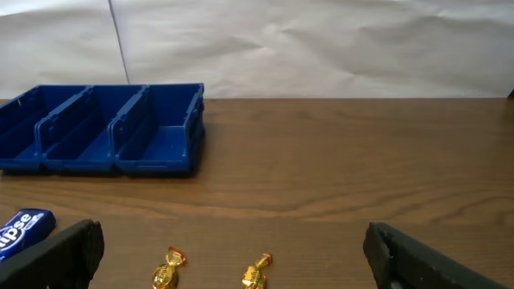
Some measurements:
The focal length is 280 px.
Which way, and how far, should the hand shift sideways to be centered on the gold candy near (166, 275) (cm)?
Left 6.6 cm.
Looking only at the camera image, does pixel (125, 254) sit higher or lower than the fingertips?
Lower.
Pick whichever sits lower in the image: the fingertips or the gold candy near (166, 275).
The gold candy near (166, 275).
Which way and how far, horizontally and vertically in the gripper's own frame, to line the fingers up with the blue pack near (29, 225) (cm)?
Left 21.6 cm, down 14.4 cm.
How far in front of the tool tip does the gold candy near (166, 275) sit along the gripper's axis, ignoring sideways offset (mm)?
Approx. 89 mm.
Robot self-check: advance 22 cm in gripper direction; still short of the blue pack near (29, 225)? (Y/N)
N.
